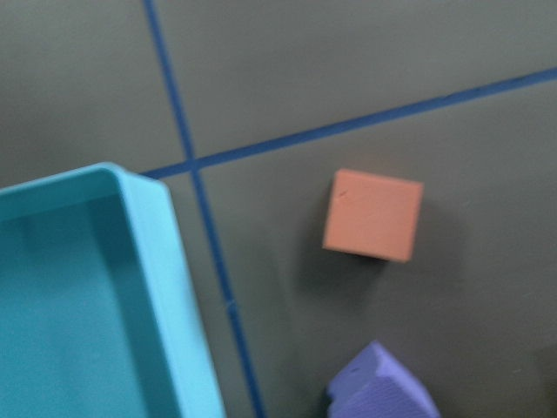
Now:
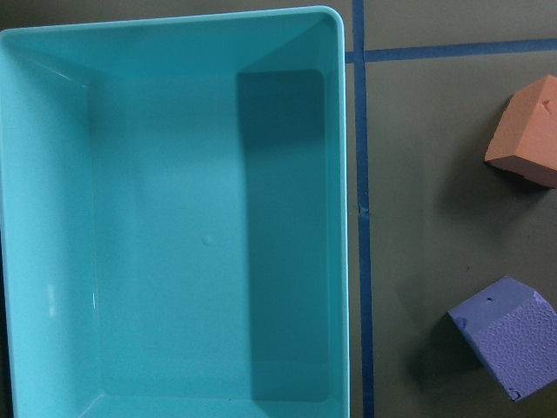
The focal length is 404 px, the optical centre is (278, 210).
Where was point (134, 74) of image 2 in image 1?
out of view
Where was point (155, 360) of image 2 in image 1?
out of view
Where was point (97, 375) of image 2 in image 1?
out of view
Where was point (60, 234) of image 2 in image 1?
out of view
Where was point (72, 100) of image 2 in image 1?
out of view
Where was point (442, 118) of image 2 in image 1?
[280, 206]
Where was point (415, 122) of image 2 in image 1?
[257, 214]
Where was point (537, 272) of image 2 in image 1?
[400, 330]
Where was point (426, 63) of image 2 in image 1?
[254, 159]
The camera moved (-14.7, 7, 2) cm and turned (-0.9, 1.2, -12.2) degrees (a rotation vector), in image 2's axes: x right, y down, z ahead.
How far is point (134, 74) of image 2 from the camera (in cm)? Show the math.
Match in image 1: out of view, so can't triangulate
Depth ≈ 36.5 cm
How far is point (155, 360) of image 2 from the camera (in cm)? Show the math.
Match in image 1: out of view, so can't triangulate
Depth ≈ 39.2 cm
